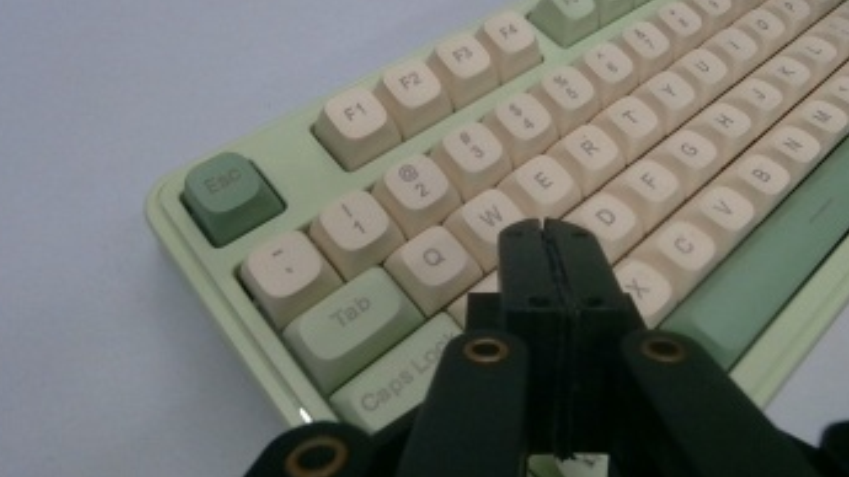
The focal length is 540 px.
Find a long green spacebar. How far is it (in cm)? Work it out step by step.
Location: (729, 308)
Edges: (775, 210), (822, 257)
Apparent size = sqrt((822 - 775)^2 + (257 - 210)^2) = 66 px
Actual size ≈ 1.7 cm
Distance = focal length * actual size / apparent size = 540 * 1.7 / 66 = 13.9 cm
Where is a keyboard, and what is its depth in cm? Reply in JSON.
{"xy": [724, 104], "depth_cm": 16.8}
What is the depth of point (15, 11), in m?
0.213
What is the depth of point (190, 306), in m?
0.151
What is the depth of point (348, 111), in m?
0.143
